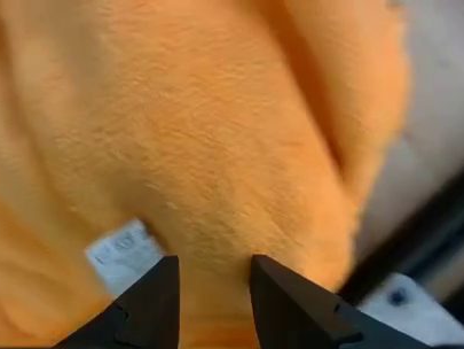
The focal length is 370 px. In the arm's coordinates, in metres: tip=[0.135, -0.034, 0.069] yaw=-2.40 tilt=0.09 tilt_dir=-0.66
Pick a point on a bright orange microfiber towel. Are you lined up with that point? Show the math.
Bright orange microfiber towel: pixel (191, 115)
Going straight down, the gripper lands at: (219, 262)
Gap right in the picture ≈ -0.009 m
Gap up in the picture ≈ 0.043 m
Picture right, in the arm's axes = (cos(yaw), sin(yaw)) = (cos(-2.40), sin(-2.40)) = (-0.737, -0.675)
Picture up, in the arm's axes = (-sin(yaw), cos(yaw)) = (0.675, -0.737)
Move = gap right × picture right + gap up × picture up = -0.009 × (-0.737, -0.675) + 0.043 × (0.675, -0.737) = (0.036, -0.026) m
Target = tip + move = (0.135, -0.034) + (0.036, -0.026) = (0.171, -0.060) m
Length of the move = √(0.036² + (-0.026)²) = 0.044 m
Lined up (within 0.02 m)? 0.044 ≥ 0.02, so no
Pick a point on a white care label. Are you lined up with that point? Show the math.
White care label: pixel (125, 253)
Going straight down, the gripper lands at: (219, 262)
Gap right in the picture ≈ -0.029 m
Gap up in the picture ≈ 0.002 m
Picture right, in the arm's axes = (cos(yaw), sin(yaw)) = (cos(-2.40), sin(-2.40)) = (-0.737, -0.675)
Picture up, in the arm's axes = (-sin(yaw), cos(yaw)) = (0.675, -0.737)
Move = gap right × picture right + gap up × picture up = -0.029 × (-0.737, -0.675) + 0.002 × (0.675, -0.737) = (0.023, 0.018) m
Target = tip + move = (0.135, -0.034) + (0.023, 0.018) = (0.158, -0.016) m
Length of the move = √(0.023² + 0.018²) = 0.029 m
Lined up (within 0.02 m)? 0.029 ≥ 0.02, so no
